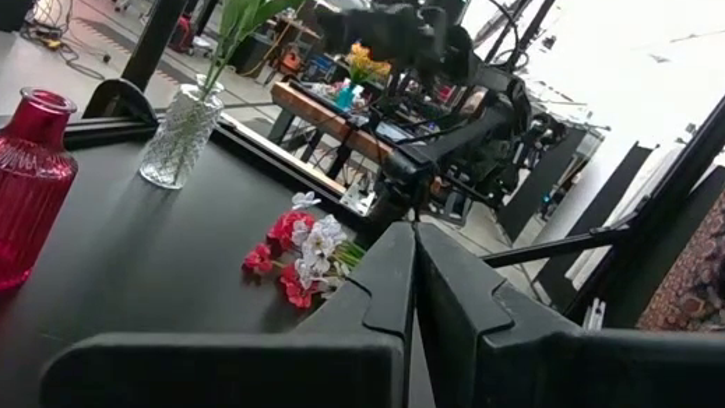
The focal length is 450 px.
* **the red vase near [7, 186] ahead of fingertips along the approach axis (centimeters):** 15.3
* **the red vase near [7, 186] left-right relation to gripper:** left
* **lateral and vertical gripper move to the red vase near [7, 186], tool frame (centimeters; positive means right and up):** -23.4, -4.8
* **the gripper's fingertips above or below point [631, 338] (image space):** above
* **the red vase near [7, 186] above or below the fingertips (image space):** above
